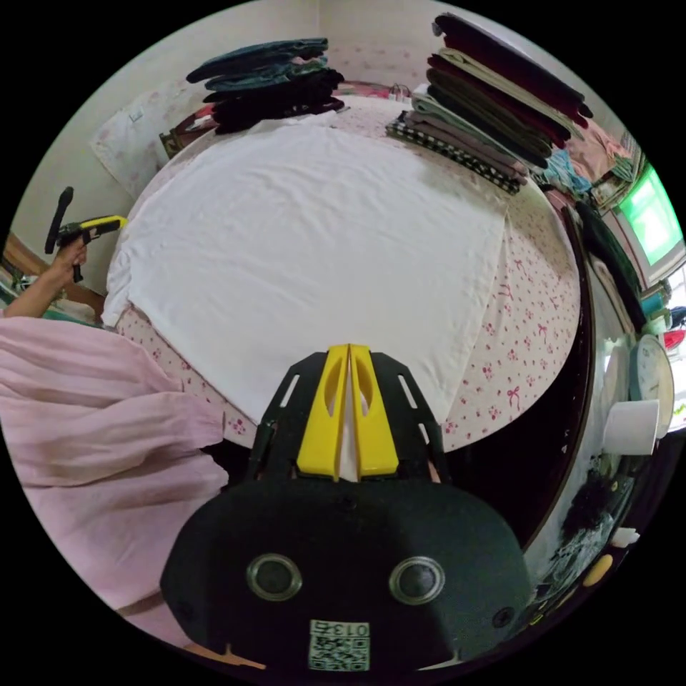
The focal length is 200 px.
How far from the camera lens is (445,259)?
20.8 centimetres

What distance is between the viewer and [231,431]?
166mm

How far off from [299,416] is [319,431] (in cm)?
1.1

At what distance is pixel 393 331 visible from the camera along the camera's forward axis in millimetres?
187

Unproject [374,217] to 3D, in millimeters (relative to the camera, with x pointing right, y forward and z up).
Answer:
(37, 219, 164)

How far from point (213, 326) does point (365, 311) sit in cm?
16.0

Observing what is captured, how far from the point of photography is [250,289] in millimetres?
195

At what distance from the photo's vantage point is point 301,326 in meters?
0.187

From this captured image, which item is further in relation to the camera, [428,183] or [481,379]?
[428,183]

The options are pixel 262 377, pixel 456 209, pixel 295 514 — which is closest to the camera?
pixel 295 514

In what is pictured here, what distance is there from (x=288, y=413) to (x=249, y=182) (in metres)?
0.362

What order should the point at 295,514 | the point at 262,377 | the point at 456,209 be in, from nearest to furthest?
the point at 295,514 → the point at 262,377 → the point at 456,209

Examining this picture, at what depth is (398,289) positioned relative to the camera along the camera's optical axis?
0.197 metres

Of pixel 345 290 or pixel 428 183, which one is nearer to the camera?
pixel 345 290

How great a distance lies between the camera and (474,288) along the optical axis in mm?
201

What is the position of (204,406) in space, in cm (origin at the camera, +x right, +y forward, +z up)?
(-14.1, 16.7, -5.9)

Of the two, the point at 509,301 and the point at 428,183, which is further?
the point at 428,183

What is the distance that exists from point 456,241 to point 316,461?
28.2 cm

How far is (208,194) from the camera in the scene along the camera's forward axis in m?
0.235

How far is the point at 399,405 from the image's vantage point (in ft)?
0.255

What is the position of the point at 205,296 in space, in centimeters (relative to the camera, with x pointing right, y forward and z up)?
(-16.0, 19.3, 6.0)

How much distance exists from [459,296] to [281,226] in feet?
0.745

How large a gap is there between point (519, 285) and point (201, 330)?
1.337 feet
